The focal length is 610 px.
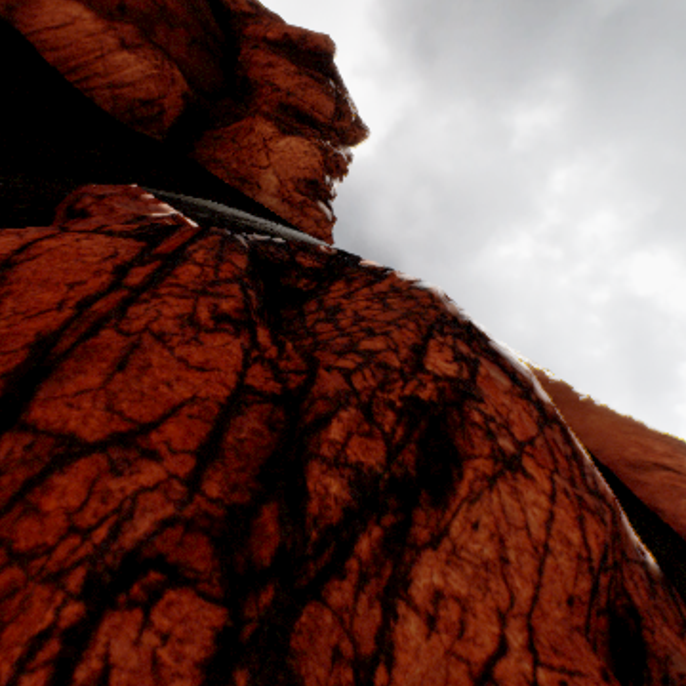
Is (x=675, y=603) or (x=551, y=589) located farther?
(x=675, y=603)

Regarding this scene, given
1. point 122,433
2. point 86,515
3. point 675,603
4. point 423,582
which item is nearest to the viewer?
point 86,515

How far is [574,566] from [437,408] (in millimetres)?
1317

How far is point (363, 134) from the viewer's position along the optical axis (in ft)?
65.0

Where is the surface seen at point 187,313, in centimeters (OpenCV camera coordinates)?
(-109, -22, 416)

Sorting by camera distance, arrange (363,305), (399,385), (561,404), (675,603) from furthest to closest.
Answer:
1. (561,404)
2. (675,603)
3. (363,305)
4. (399,385)

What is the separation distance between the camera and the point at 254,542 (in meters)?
3.38

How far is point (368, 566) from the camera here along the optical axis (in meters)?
3.66

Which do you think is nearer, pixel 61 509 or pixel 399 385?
pixel 61 509

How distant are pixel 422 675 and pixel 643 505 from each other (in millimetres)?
5138

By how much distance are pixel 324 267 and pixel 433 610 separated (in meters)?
2.95

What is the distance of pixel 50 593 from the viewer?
2.83 m

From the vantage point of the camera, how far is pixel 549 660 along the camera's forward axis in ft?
13.0

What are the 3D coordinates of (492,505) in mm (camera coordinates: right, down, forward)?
(935, 1009, 4143)

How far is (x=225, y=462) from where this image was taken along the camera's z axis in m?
3.57

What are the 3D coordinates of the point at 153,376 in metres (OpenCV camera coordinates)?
(-1.19, 0.19, 3.78)

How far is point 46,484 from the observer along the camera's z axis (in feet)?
10.7

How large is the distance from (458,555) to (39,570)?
235 cm

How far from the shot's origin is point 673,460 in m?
8.09

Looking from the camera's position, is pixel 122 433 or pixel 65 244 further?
pixel 65 244

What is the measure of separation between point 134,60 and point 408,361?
15095 mm

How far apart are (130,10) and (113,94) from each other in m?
3.23

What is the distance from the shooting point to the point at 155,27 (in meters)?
16.9
